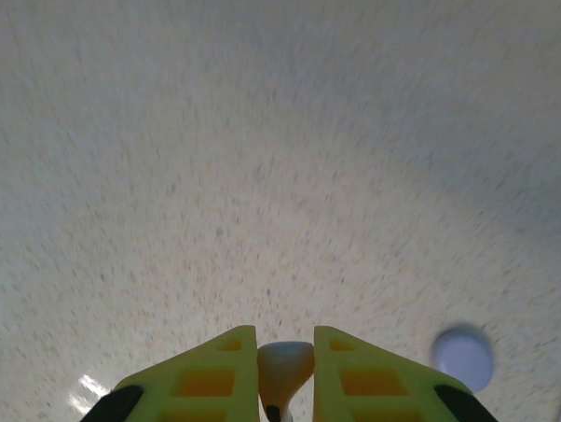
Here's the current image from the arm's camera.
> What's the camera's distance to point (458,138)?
Point (458,138) appears at a camera distance of 36.5 centimetres.
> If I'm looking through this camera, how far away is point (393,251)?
The scene depth at point (393,251) is 34.0 centimetres.
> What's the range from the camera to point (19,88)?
The estimated depth of point (19,88) from the camera is 38.7 centimetres.
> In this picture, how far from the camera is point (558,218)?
From the lens, point (558,218) is about 34.5 centimetres away.
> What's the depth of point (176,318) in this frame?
The range from the camera to point (176,318) is 32.9 centimetres.
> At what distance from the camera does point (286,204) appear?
Point (286,204) is at a depth of 35.2 centimetres.
